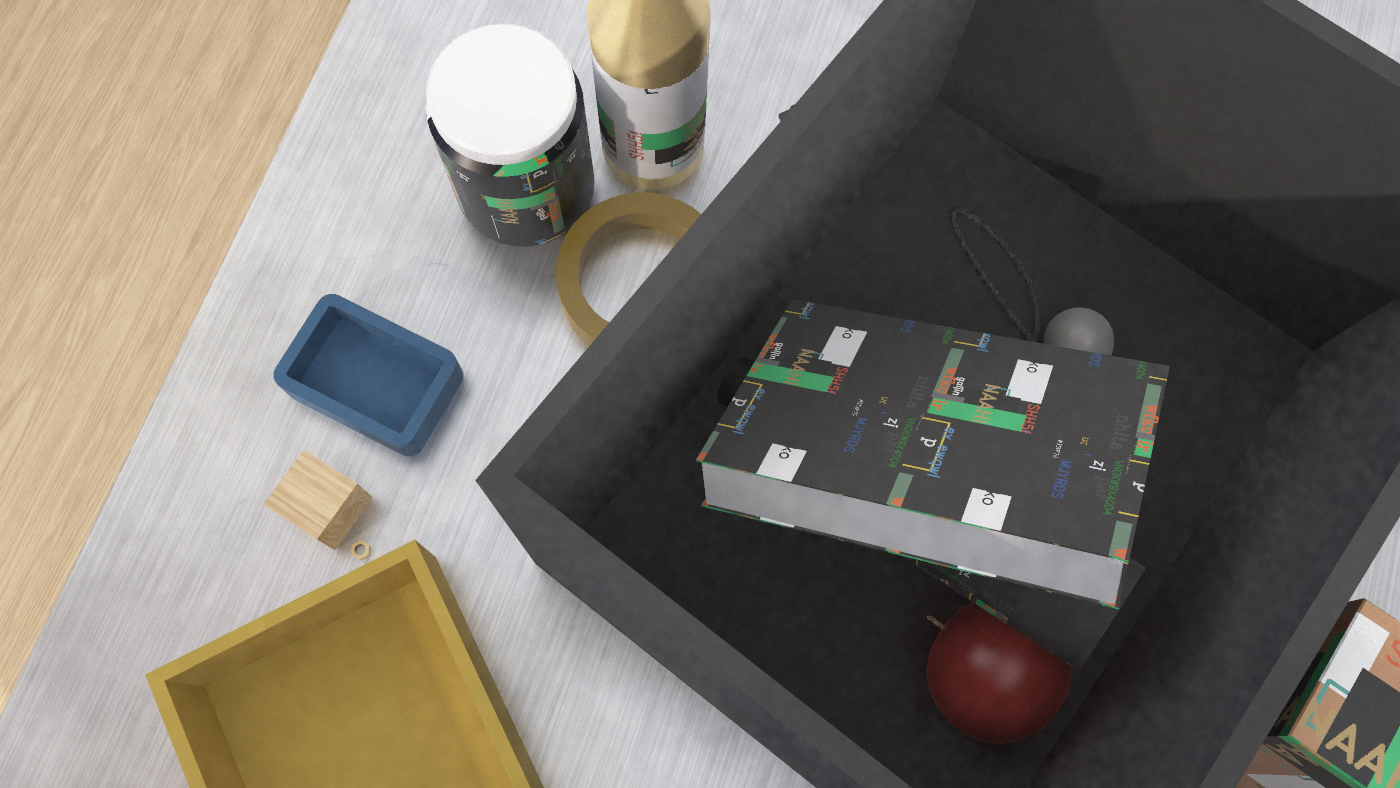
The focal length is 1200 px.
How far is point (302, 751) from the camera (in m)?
0.653
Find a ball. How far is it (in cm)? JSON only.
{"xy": [1080, 331], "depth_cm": 69.1}
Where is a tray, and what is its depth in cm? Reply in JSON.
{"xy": [369, 374], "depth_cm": 71.5}
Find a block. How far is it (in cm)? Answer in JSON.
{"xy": [318, 499], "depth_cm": 65.9}
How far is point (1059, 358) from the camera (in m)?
0.596
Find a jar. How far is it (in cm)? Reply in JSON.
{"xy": [511, 133], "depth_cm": 63.4}
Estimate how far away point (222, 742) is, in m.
0.646
